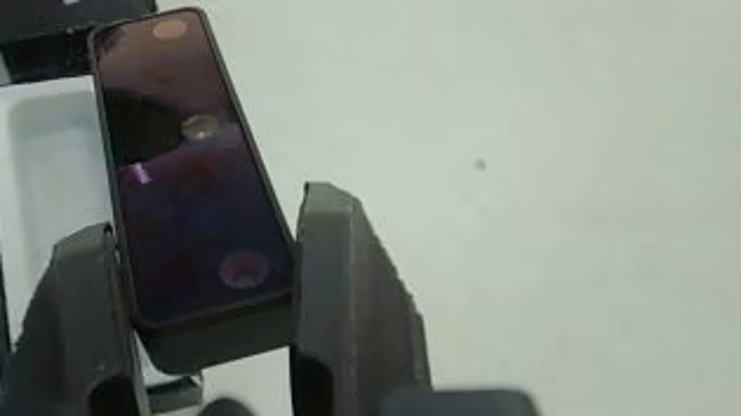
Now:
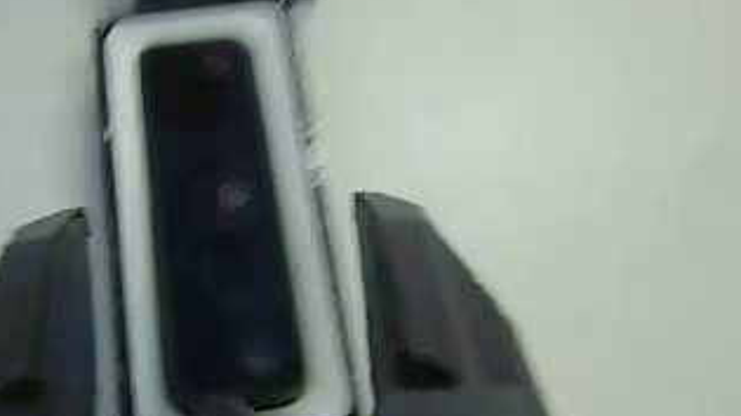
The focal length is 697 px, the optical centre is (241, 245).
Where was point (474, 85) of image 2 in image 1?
[286, 125]
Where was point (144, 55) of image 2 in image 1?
[17, 110]
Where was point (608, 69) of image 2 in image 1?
[391, 105]
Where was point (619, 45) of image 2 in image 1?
[399, 87]
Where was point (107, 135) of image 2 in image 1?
out of view
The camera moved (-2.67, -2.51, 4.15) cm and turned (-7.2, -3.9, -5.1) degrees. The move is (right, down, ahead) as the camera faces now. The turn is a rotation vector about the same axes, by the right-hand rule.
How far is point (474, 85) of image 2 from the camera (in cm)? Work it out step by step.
Same point in image 1: (286, 125)
Lens distortion: small
Corrected for the turn = (286, 125) rotated by (7.2, 3.9, 5.1) degrees = (351, 38)
Shift in x = 351 - 474 = -123 px
Pixels from centre = 351 - 241 = 110 px
Depth = (focal length · move right - pixels from centre · move ahead) / shift = (697 · (-2.67) - 110 · 4.15) / (-123) = (-1860.99 - 456.5) / (-123) = -2317.49 / (-123) = 18.8 cm
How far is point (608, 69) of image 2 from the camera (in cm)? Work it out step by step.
Same point in image 1: (391, 105)
Lens distortion: small
Corrected for the turn = (391, 105) rotated by (7.2, 3.9, 5.1) degrees = (464, 25)
Shift in x = 464 - 608 = -144 px
Pixels from centre = 464 - 241 = 223 px
Depth = (focal length · move right - pixels from centre · move ahead) / shift = (697 · (-2.67) - 223 · 4.15) / (-144) = (-1860.99 - 925.45) / (-144) = -2786.44 / (-144) = 19.4 cm
